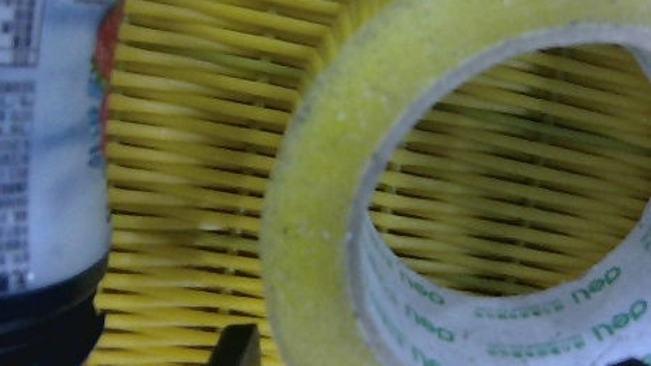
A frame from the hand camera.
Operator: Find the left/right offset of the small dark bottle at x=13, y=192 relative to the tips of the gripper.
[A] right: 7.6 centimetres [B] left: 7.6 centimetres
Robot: B
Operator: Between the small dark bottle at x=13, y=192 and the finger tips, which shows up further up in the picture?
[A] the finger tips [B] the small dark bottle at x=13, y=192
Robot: B
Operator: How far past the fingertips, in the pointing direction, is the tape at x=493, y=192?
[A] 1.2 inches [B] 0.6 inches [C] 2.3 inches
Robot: B
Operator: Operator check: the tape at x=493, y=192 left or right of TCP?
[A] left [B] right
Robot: B
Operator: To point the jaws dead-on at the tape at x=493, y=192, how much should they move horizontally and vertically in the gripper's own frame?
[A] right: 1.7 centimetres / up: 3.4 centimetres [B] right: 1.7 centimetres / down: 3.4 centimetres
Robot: A
